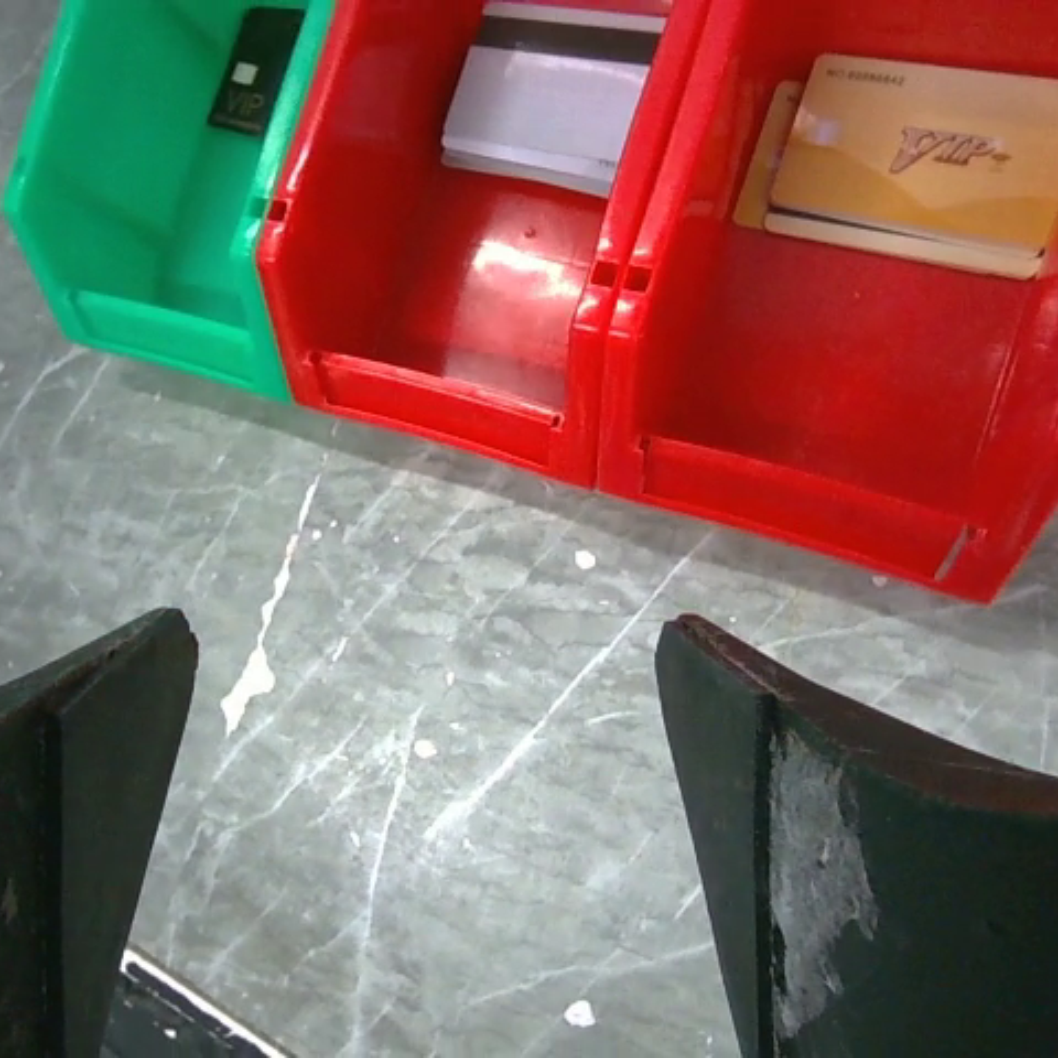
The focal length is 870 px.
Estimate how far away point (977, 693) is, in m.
0.269
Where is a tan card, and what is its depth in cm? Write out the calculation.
Position in the image: (937, 153)
Edge pixels: (918, 235), (947, 70)
Size in the image = sqrt((947 - 918)^2 + (235 - 70)^2) = 168 px
Actual size: about 5.4 cm
Depth = focal length * actual size / size in the image = 870 * 5.4 / 168 = 28.0 cm
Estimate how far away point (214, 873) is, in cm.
35.9
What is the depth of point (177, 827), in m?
0.367
